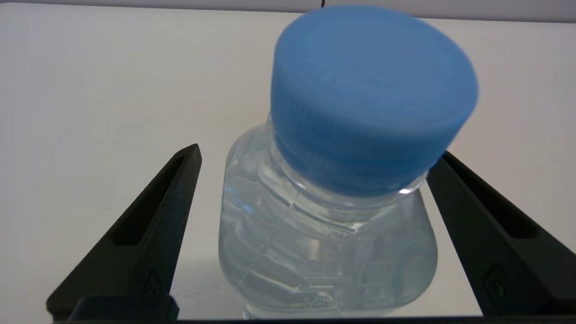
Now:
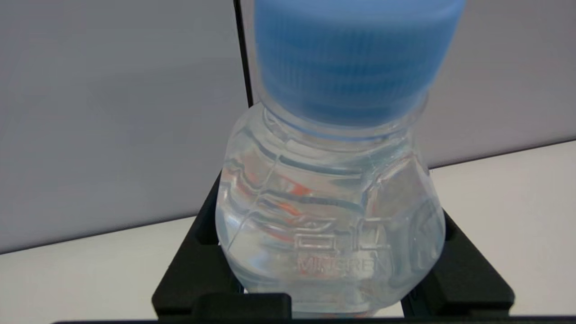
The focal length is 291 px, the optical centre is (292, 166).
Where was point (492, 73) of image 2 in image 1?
out of view
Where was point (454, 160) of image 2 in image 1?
[472, 20]
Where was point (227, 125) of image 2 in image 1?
out of view
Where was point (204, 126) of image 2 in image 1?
out of view
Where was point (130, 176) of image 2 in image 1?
out of view
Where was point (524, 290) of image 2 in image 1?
[498, 86]
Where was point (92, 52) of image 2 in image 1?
out of view
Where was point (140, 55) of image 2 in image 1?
out of view
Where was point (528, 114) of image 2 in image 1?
out of view
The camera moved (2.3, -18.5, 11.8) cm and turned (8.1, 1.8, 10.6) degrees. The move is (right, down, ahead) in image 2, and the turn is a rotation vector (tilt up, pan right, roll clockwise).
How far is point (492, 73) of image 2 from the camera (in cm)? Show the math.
In image 1: out of view, so can't triangulate
Depth ≈ 24.9 cm
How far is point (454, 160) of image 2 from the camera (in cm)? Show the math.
In image 1: (472, 20)
Lens distortion: small
Corrected for the turn = (472, 20) rotated by (-8.1, -1.8, -10.6) degrees = (425, 43)
Parallax in y = 43 - 160 = -117 px
Pixels from centre = 43 - 166 = -123 px
Depth = (focal length × move down - pixels from centre × move ahead) / parallax = (291 × (-18.5) - (-123) × 11.8) / (-117) = (-5383.5 - (-1451.4)) / (-117) = -3932.1 / (-117) = 33.6 cm
